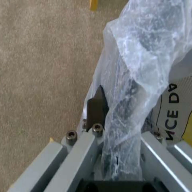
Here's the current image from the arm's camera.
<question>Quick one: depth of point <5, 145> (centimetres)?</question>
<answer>34.4 cm.</answer>
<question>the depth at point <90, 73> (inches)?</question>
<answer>18.0 in.</answer>
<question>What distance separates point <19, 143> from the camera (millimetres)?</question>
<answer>353 mm.</answer>
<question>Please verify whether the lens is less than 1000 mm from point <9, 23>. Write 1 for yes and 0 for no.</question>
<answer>1</answer>
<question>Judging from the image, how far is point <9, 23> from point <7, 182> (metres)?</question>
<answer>0.381 m.</answer>
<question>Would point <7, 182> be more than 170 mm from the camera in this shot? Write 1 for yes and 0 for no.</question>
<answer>1</answer>
